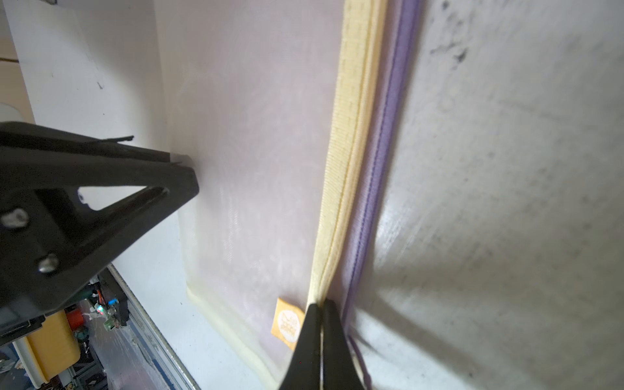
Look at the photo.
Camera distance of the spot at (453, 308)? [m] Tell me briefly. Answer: From where the picture was taken, the spot at (453, 308) is about 0.079 m away.
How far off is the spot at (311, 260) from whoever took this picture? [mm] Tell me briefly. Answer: The camera is separated from the spot at (311, 260) by 104 mm.
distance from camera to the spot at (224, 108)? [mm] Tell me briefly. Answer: Looking through the camera, the spot at (224, 108) is about 101 mm away.
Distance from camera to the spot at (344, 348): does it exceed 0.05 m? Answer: yes
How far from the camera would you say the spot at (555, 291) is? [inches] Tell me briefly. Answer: From where the picture was taken, the spot at (555, 291) is about 2.4 in away.
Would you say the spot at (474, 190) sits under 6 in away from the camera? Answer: yes
